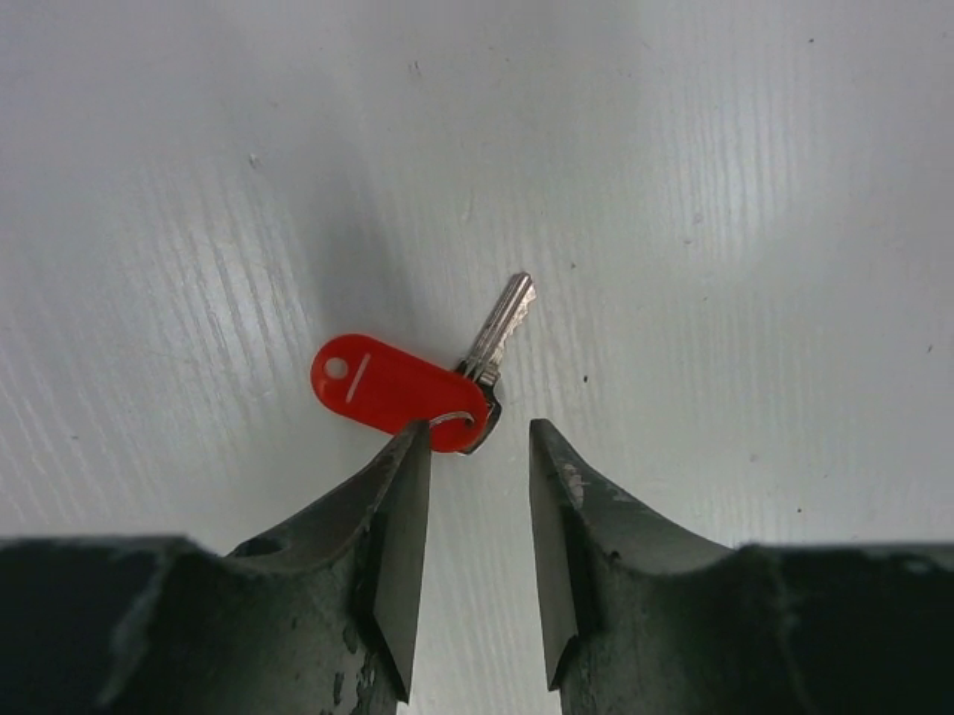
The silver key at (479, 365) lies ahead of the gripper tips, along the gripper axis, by 1.9 centimetres.
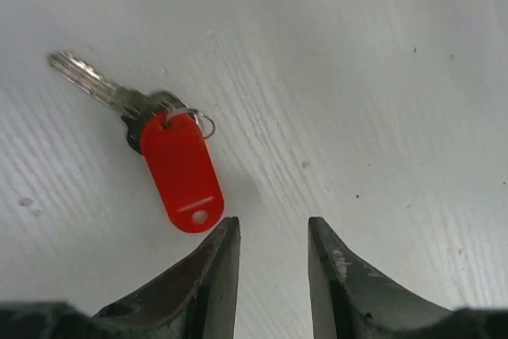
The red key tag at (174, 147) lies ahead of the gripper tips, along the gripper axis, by 2.2 centimetres.
